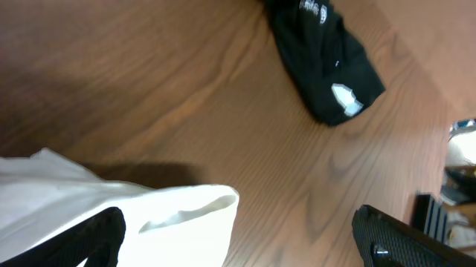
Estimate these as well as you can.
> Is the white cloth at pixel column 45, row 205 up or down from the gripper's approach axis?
Down.
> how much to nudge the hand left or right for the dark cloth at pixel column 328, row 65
Right by 143mm.
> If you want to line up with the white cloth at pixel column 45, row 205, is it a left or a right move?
Left.
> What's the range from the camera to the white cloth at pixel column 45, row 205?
171mm.
